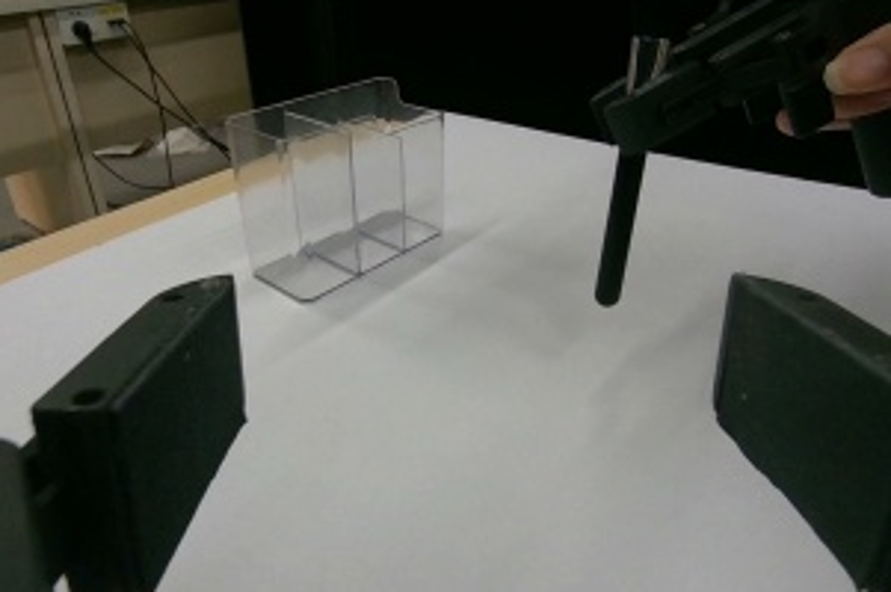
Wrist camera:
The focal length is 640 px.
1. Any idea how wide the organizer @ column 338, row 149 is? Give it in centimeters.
13.0
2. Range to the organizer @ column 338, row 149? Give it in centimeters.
35.6
